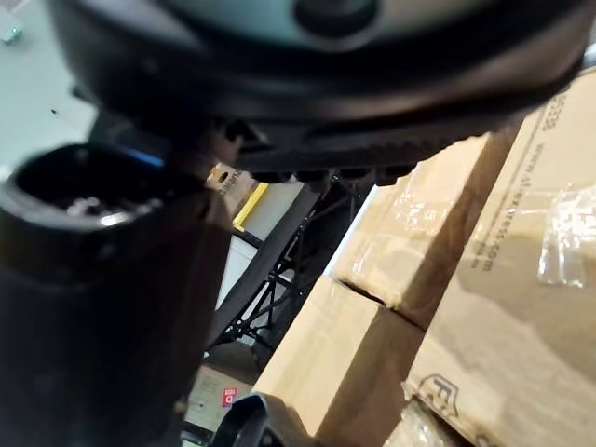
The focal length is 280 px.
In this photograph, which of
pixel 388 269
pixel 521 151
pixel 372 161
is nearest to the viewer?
pixel 372 161

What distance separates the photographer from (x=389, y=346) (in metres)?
0.210

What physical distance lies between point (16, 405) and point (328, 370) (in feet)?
0.705

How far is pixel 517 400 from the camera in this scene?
12.3 centimetres

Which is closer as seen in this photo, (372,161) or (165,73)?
(165,73)

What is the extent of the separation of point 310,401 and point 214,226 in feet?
0.708

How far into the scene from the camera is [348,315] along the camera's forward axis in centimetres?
25.1

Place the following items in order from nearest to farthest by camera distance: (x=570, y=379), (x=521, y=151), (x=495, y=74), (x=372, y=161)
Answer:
(x=495, y=74), (x=372, y=161), (x=570, y=379), (x=521, y=151)

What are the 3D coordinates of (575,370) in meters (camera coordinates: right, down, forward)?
(0.111, 0.058, 0.113)

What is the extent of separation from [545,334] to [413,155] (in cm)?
12.6

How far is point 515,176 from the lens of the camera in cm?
18.9

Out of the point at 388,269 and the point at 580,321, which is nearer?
the point at 580,321

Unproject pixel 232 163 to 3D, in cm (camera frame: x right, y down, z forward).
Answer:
(-1.9, -1.7, 7.1)

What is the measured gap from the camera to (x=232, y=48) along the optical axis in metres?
0.043

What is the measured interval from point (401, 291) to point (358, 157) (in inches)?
6.89

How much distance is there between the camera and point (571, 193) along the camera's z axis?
15.3 cm

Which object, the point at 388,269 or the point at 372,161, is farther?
the point at 388,269

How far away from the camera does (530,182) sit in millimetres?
178

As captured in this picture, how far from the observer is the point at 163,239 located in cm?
4.8

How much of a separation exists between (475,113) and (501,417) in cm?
13.9

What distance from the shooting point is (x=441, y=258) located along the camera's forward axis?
21.8cm

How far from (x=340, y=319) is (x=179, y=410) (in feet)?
0.692

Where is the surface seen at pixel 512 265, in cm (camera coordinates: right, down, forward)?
(11.8, 2.1, 16.1)
